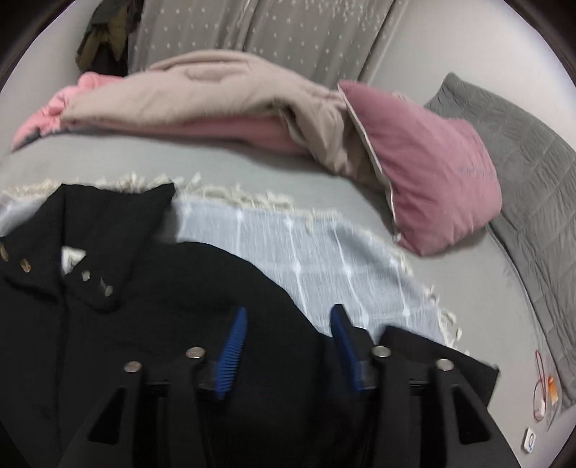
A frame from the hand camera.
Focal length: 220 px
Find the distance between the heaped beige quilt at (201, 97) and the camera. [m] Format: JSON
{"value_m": 0.307}
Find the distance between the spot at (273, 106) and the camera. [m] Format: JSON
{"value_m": 0.326}
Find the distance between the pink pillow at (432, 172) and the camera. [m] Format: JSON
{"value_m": 0.307}
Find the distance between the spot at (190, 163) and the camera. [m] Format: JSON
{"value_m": 0.291}
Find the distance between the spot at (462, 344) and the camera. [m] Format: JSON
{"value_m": 0.210}
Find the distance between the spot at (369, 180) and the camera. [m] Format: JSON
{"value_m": 0.415}
